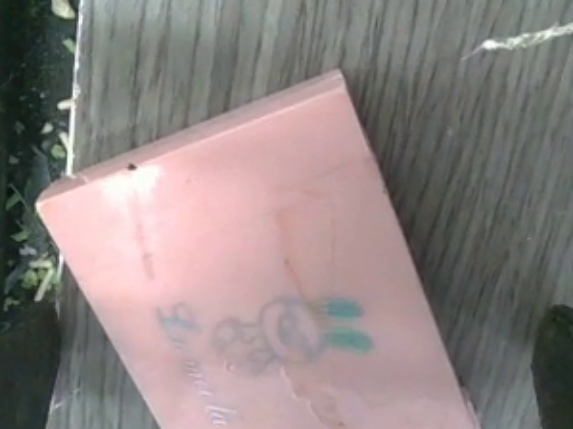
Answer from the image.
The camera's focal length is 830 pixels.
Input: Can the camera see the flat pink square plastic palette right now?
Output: yes
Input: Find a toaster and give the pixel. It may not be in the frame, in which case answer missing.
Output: missing
